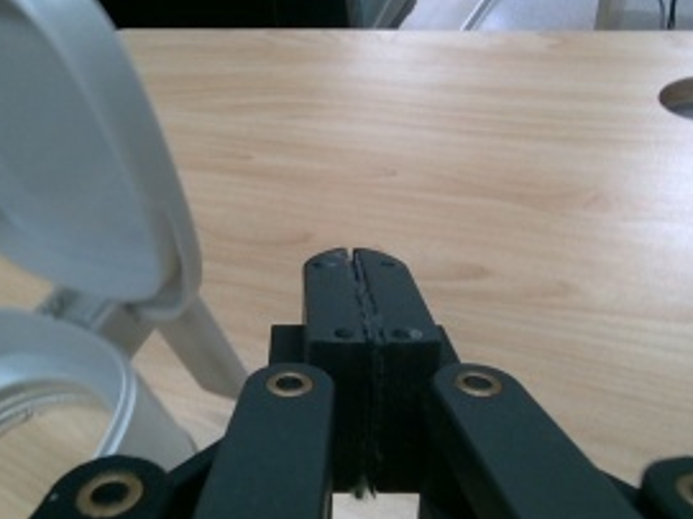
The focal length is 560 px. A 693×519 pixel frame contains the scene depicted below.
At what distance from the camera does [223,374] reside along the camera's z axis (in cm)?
17.7

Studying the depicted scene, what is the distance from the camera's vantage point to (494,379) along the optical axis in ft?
0.246

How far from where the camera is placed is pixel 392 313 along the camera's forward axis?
8.9 cm

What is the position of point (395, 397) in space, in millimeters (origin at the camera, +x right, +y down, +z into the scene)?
(7, 20, 81)

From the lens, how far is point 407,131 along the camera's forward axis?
1.143 ft

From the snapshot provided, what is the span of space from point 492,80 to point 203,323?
0.955 feet

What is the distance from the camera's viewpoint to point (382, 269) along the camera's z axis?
11.2 cm

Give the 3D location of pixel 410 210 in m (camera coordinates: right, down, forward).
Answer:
(0.033, -0.025, 0.294)

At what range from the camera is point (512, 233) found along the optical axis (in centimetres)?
27.2

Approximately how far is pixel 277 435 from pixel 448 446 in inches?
0.83

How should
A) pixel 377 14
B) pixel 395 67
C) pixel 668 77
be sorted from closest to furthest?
pixel 668 77 < pixel 395 67 < pixel 377 14

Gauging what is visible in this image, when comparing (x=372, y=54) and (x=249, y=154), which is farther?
(x=372, y=54)

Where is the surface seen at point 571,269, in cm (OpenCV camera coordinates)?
(9.8, 0.5, 25.0)

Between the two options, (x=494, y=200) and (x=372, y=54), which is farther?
(x=372, y=54)

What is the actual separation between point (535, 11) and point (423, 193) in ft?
6.146

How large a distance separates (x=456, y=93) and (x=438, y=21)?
1.749 metres

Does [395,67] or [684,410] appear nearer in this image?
[684,410]

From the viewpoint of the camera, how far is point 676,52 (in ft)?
1.197

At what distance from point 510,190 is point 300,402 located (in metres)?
0.248

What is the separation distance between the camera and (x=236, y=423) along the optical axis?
0.064 metres

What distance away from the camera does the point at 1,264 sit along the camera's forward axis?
31.7cm

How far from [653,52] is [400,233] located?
8.81 inches

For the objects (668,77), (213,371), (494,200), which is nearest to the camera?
(213,371)
